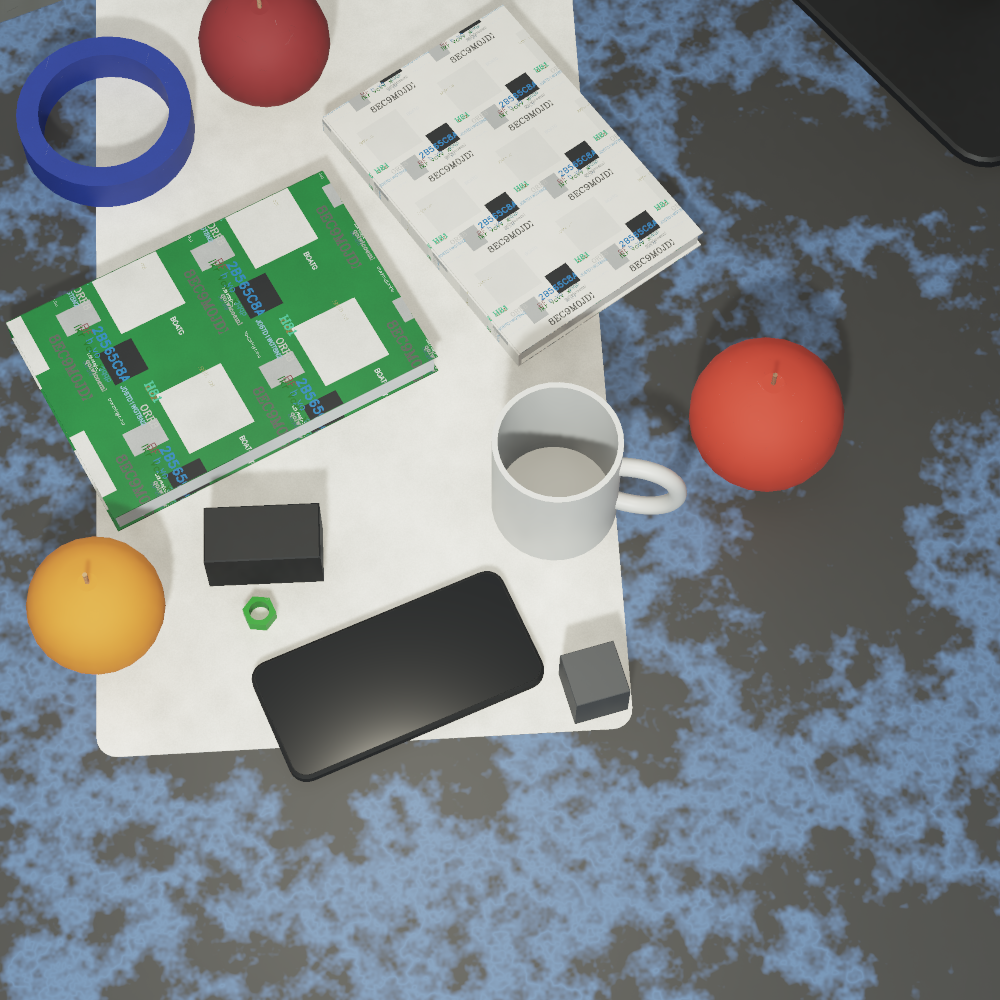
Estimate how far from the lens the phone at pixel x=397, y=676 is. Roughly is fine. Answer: 1.4 metres
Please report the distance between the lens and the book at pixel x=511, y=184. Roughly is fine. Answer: 1.5 metres
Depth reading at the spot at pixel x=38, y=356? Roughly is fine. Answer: 1.5 metres
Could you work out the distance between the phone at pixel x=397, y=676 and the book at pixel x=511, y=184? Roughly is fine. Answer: 0.3 metres
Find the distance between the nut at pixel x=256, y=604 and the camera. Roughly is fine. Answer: 1.4 metres
